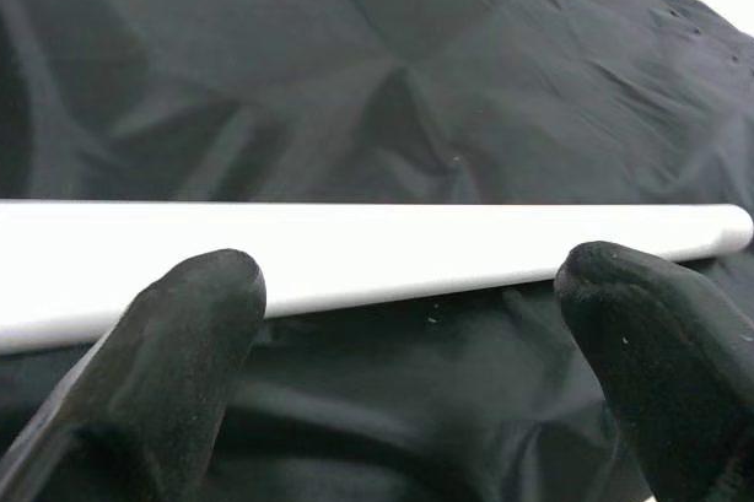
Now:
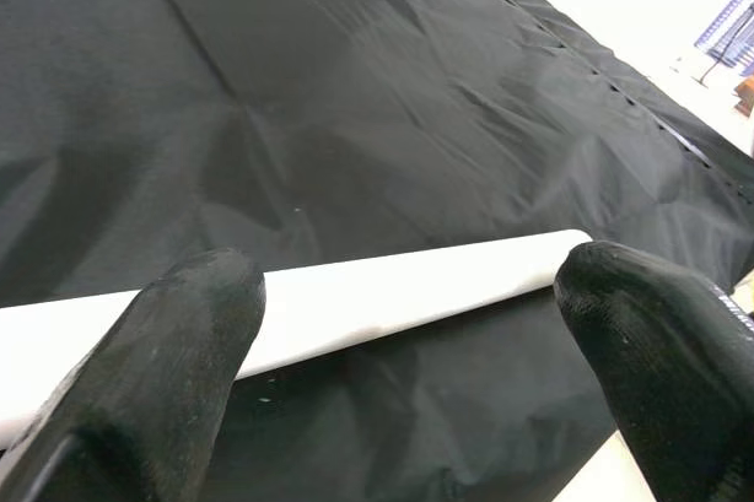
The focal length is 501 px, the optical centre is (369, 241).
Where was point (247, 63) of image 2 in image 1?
[402, 29]
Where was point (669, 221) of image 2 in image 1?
out of view
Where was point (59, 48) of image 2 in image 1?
[250, 10]
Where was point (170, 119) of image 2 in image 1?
[343, 72]
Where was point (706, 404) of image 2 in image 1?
on the gripper
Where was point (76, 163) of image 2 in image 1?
[274, 102]
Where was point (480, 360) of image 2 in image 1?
hidden
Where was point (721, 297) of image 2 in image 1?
on the gripper
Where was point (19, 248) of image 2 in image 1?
[238, 165]
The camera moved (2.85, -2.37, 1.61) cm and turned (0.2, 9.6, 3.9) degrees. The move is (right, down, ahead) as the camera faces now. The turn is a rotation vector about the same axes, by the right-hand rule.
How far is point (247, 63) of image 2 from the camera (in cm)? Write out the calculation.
Match in image 1: (402, 29)
Lens distortion: small
With the camera's turn undone = (402, 29) rotated by (-0.2, -9.6, -3.9) degrees = (303, 31)
Shift in x = 303 - 247 = 56 px
Pixels from centre = 303 - 369 = -66 px
Depth = (focal length * move right - pixels from centre * move ahead) / shift = (501 * 2.85 - (-66) * 1.61) / 56 = (1427.85 - (-106.26)) / 56 = 1534.11 / 56 = 27.4 cm
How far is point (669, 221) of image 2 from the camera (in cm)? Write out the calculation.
Match in image 1: out of view, so can't triangulate
Depth by eye: about 37.1 cm
